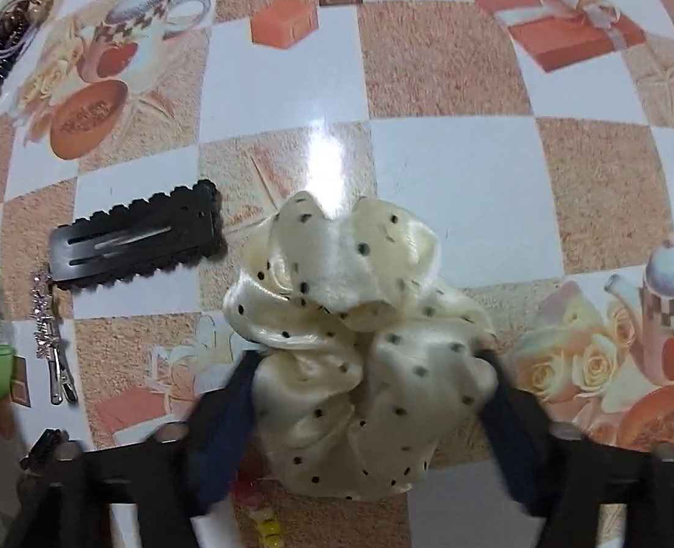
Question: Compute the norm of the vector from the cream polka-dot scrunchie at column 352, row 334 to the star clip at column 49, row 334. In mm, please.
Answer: The actual distance between the cream polka-dot scrunchie at column 352, row 334 and the star clip at column 49, row 334 is close to 142 millimetres.

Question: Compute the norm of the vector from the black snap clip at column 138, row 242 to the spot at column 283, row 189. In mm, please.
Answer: The actual distance between the black snap clip at column 138, row 242 and the spot at column 283, row 189 is close to 59 millimetres.

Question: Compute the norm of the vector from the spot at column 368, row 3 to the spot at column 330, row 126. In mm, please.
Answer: The actual distance between the spot at column 368, row 3 and the spot at column 330, row 126 is close to 67 millimetres.

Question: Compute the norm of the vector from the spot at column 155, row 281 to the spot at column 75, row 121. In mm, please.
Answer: The actual distance between the spot at column 155, row 281 and the spot at column 75, row 121 is close to 99 millimetres.

